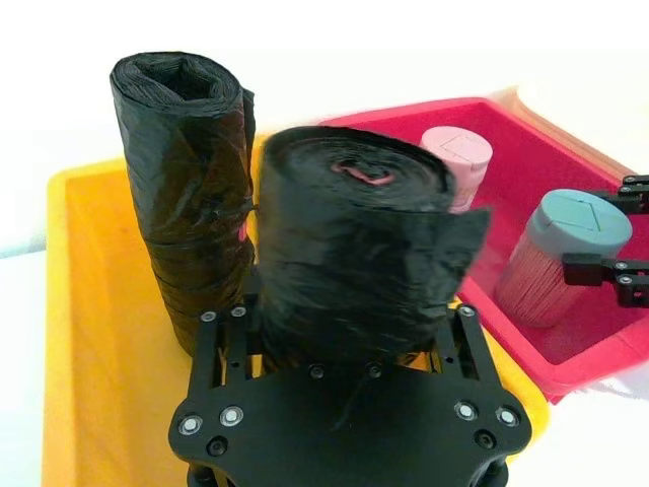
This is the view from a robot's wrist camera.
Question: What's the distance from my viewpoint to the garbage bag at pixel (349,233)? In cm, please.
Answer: 8.9cm

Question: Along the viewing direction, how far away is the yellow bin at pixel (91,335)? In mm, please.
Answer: 202mm

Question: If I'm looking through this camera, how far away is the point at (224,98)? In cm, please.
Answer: 14.4cm

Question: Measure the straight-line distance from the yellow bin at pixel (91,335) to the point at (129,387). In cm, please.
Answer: 4.0cm

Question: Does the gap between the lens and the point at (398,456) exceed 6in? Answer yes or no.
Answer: No

